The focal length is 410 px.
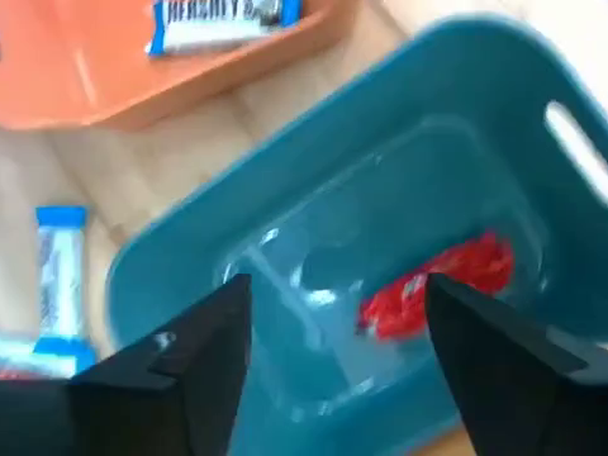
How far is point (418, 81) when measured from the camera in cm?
17.9

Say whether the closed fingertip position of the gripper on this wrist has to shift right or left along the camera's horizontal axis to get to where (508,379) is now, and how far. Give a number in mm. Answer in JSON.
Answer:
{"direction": "right", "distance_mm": 23}

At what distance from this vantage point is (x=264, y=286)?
24.0cm

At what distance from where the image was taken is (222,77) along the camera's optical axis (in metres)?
0.22

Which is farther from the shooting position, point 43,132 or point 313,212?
point 43,132

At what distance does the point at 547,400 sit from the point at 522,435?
1.0 centimetres

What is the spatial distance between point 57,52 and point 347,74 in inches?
6.90

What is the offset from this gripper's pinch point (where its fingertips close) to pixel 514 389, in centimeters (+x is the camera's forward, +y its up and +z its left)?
(-3.9, -1.0, -2.4)

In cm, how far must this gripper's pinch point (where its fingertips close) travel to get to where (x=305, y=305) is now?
12.9

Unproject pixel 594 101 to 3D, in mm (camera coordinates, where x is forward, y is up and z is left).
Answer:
(140, 44, -102)

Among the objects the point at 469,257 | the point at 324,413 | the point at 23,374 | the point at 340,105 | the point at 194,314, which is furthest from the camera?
the point at 23,374

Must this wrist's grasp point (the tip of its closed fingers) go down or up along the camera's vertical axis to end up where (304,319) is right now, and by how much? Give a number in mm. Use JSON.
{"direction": "down", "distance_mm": 34}

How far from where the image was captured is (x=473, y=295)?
3.52 inches

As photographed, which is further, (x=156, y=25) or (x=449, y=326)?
(x=156, y=25)

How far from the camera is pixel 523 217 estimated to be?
0.697ft

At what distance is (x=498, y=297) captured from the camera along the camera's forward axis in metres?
0.21

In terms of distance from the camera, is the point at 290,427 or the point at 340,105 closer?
the point at 340,105

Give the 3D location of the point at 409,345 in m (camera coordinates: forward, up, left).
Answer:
(0.224, -0.064, -0.058)

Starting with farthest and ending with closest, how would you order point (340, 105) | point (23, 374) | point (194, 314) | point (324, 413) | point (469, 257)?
1. point (23, 374)
2. point (324, 413)
3. point (469, 257)
4. point (340, 105)
5. point (194, 314)

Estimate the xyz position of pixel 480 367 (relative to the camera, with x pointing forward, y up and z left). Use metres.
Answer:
(0.080, -0.028, -0.035)

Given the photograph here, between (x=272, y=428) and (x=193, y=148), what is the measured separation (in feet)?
0.55

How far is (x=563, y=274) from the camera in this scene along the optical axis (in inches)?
7.96

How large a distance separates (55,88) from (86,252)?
10.0 centimetres

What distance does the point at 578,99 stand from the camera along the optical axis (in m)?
0.14

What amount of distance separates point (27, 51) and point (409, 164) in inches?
8.64

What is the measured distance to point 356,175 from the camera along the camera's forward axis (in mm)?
229

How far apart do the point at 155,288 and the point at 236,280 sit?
11.2 cm
